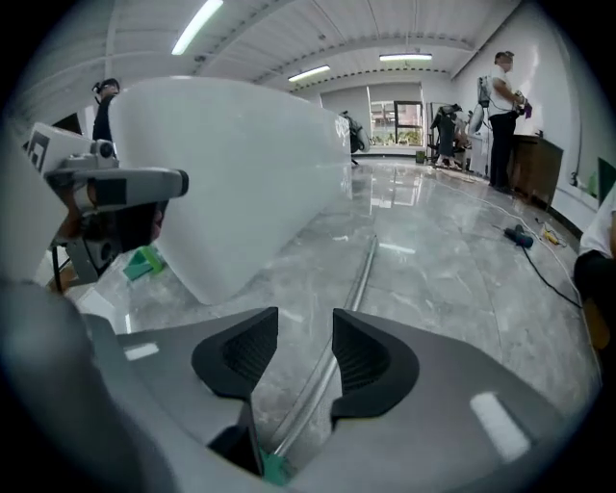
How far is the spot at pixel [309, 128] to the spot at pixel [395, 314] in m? 0.755 metres
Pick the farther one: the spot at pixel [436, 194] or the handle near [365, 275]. The spot at pixel [436, 194]
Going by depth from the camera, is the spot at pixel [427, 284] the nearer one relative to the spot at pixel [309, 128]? Yes
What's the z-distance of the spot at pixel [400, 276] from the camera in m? 0.352 metres
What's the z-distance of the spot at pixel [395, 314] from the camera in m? 0.273 metres
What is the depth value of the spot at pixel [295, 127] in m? 0.477 metres
